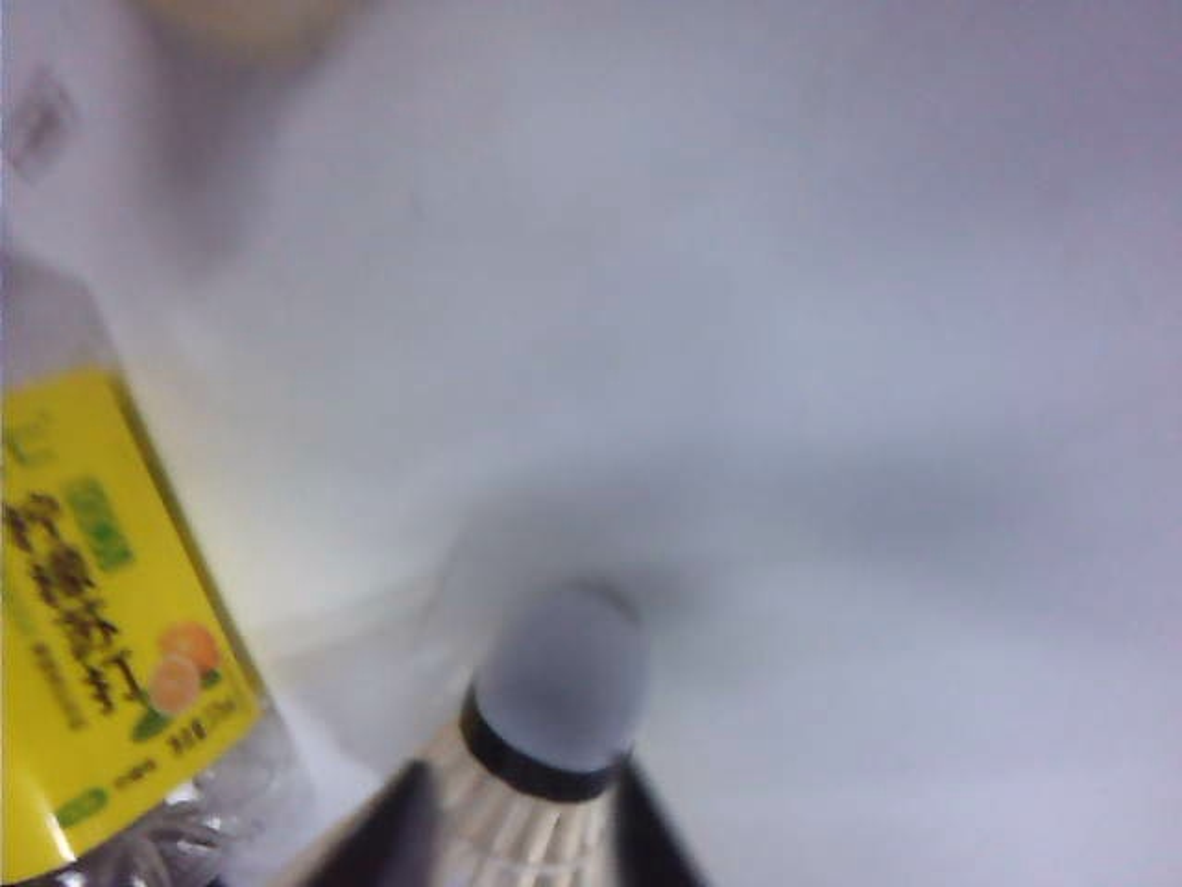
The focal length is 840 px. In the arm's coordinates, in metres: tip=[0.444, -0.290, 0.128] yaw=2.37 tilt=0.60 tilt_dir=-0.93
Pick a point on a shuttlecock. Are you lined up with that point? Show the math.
Shuttlecock: pixel (564, 645)
Where the gripper would land if lowered straight down: (699, 609)
Gap right in the image ≈ -0.021 m
Gap up in the image ≈ -0.014 m
Image right, in the arm's axes = (cos(yaw), sin(yaw)) = (cos(2.37), sin(2.37)) = (-0.717, 0.697)
Image up, in the arm's axes = (-sin(yaw), cos(yaw)) = (-0.697, -0.717)
Move = gap right * image right + gap up * image up = -0.021 * (-0.717, 0.697) + (-0.014) * (-0.697, -0.717) = (0.025, -0.005) m
Goal = tip + move = (0.444, -0.290) + (0.025, -0.005) = (0.469, -0.295) m
Distance to move = sqrt(0.025^2 + (-0.005)^2) = 0.025 m
Lined up (within 0.02 m)? 0.025 >= 0.02, so no
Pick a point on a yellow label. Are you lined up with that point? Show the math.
Yellow label: pixel (130, 692)
Where the gripper would land if lowered straight down: (699, 609)
Gap right in the image ≈ -0.096 m
Gap up in the image ≈ -0.036 m
Image right, in the arm's axes = (cos(yaw), sin(yaw)) = (cos(2.37), sin(2.37)) = (-0.717, 0.697)
Image up, in the arm's axes = (-sin(yaw), cos(yaw)) = (-0.697, -0.717)
Move = gap right * image right + gap up * image up = -0.096 * (-0.717, 0.697) + (-0.036) * (-0.697, -0.717) = (0.094, -0.041) m
Goal = tip + move = (0.444, -0.290) + (0.094, -0.041) = (0.538, -0.331) m
Distance to move = sqrt(0.094^2 + (-0.041)^2) = 0.103 m
Lined up (within 0.02 m)? 0.103 >= 0.02, so no
